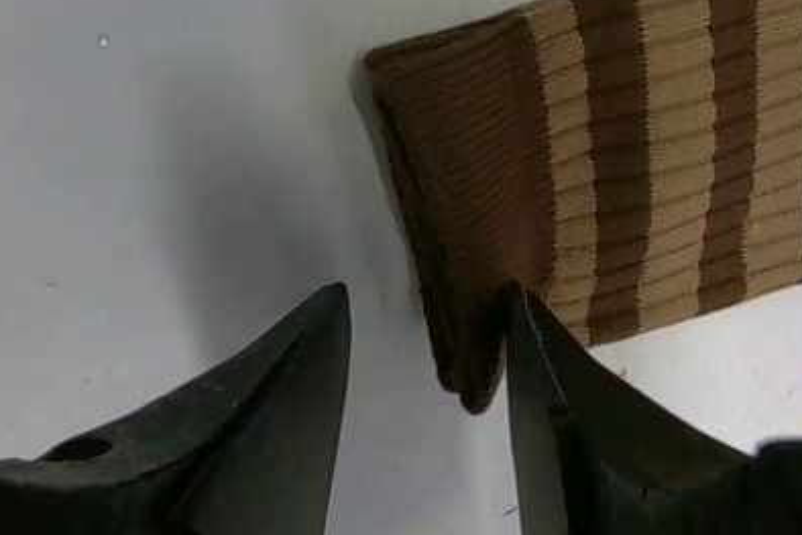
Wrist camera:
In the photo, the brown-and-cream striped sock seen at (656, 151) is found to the right of the gripper.
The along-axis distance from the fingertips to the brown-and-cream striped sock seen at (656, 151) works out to 24 millimetres.
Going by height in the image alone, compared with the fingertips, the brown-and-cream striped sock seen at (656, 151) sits higher.
